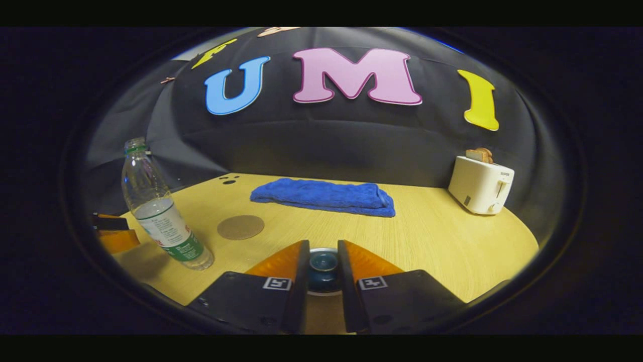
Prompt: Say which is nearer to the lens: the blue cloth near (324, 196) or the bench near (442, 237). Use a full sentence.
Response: The blue cloth near (324, 196) and the bench near (442, 237) differ in depth, and the closer of them is the bench.

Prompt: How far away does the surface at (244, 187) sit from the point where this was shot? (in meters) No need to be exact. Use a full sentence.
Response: The depth of the surface at (244, 187) is 0.53 m.

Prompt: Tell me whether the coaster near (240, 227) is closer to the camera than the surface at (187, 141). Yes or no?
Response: yes

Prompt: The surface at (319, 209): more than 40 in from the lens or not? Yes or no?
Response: no

